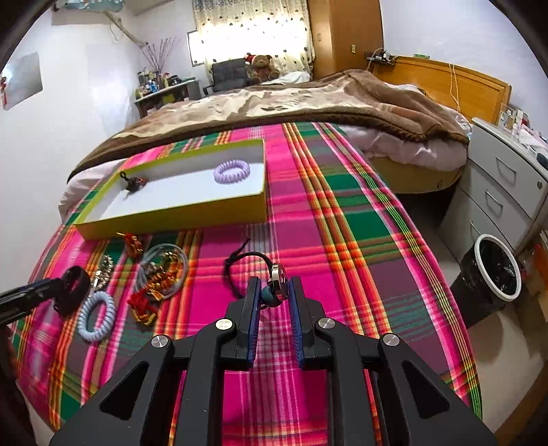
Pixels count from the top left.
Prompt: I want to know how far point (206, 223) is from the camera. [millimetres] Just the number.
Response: 205

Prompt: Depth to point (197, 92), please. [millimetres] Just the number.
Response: 2000

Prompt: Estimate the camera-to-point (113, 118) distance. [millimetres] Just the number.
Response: 1450

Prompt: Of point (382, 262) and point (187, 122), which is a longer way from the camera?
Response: point (187, 122)

